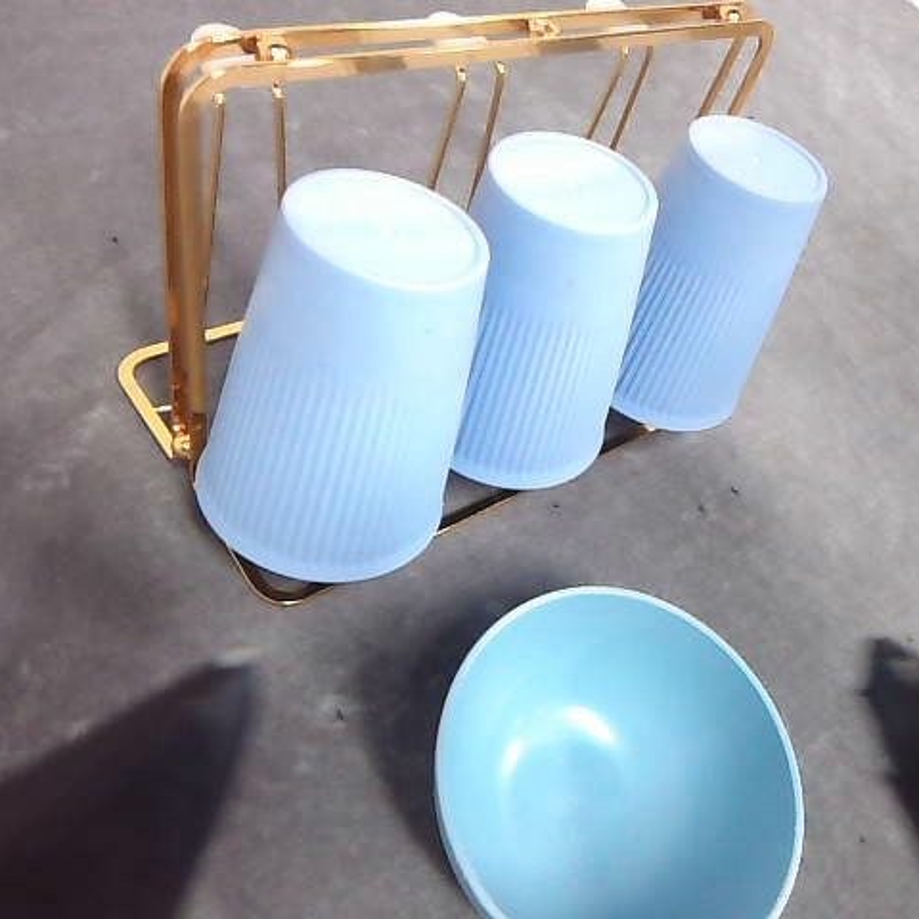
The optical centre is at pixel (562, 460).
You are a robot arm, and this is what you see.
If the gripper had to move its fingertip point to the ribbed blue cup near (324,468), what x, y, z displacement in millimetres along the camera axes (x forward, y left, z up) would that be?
(130, 70, 27)
